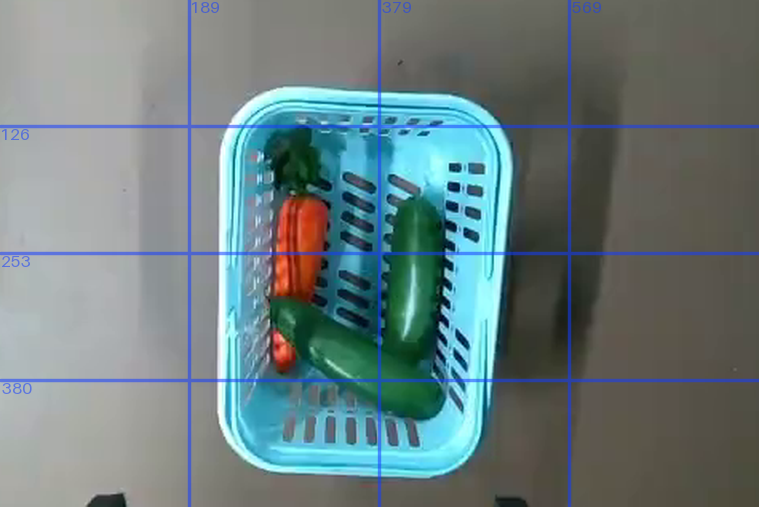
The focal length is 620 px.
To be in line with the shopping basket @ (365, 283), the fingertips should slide 22 millimeters to the right.
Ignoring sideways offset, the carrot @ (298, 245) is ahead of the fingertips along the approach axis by 390 millimeters.
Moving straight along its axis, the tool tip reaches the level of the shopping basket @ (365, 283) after 432 millimeters.
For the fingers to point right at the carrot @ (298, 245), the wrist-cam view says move up.
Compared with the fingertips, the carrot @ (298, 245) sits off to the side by 37 millimeters to the left.
